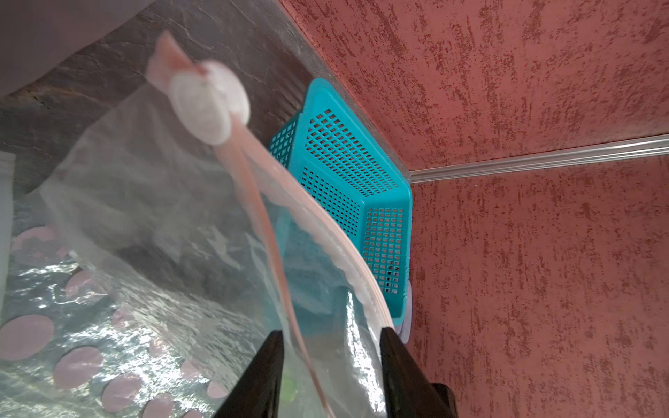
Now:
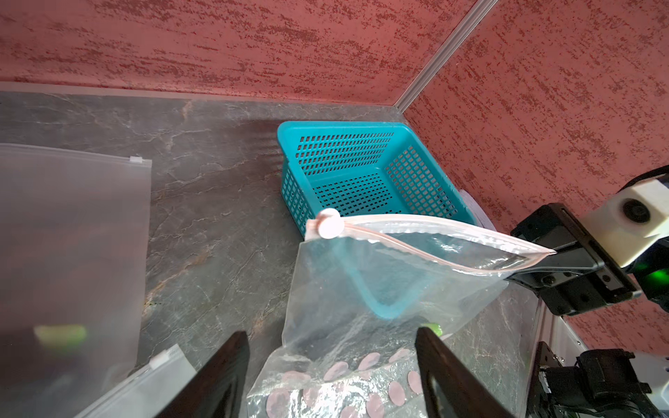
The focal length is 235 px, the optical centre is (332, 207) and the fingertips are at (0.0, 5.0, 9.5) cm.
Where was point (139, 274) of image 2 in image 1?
[53, 55]
